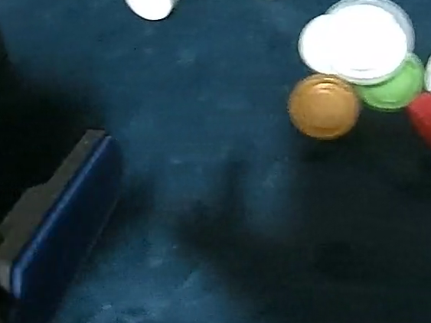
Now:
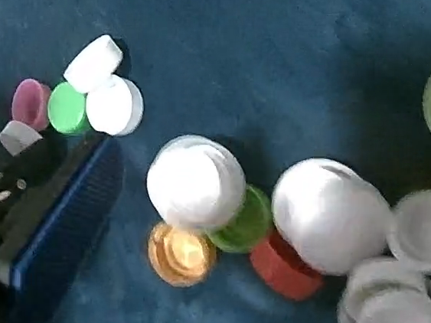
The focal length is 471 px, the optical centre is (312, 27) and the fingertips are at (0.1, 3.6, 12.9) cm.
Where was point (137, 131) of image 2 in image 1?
out of view
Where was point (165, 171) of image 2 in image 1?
[329, 25]
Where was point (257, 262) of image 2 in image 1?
[409, 117]
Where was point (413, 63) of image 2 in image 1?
out of view
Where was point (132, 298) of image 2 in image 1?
[252, 158]
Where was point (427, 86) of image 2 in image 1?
out of view
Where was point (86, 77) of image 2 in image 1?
out of view
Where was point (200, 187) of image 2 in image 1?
[371, 41]
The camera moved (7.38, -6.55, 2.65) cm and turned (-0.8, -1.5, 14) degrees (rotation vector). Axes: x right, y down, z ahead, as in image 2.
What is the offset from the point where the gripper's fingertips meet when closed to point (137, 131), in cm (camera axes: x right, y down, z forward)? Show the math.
Match in image 1: out of view, so can't triangulate
Estimated depth: about 21.0 cm
Right of the camera: about -8.4 cm
Down from the camera: about 4.9 cm
From the fingertips = (right, down, depth) - fingertips = (-8.4, 4.9, 21.0) - (0.1, 3.6, 12.9) = (-8.5, 1.3, 8.1) cm
Would closing now pinch that exact spot? no
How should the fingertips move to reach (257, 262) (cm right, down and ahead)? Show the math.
Match in image 1: (409, 117)
Lens distortion: significant, but it mostly cancels in the depth
Without the rotation = (409, 117) rotated by (0.8, 1.5, -14) degrees = (440, 83)
Parallax in x = 440 - 257 = 183 px
Pixels from centre = 440 - 312 = 128 px
Depth = (focal length * move right - pixels from centre * move ahead) / parallax = (471 * 7.38 - 128 * 2.65) / 183 = (3475.98 - 339.2) / 183 = 3136.78 / 183 = 17.1 cm
Right of the camera: about -2.2 cm
Down from the camera: about 9.4 cm
From the fingertips = (right, down, depth) - fingertips = (-2.2, 9.4, 17.1) - (0.1, 3.6, 12.9) = (-2.3, 5.8, 4.2) cm
Would closing now pinch that exact spot? no
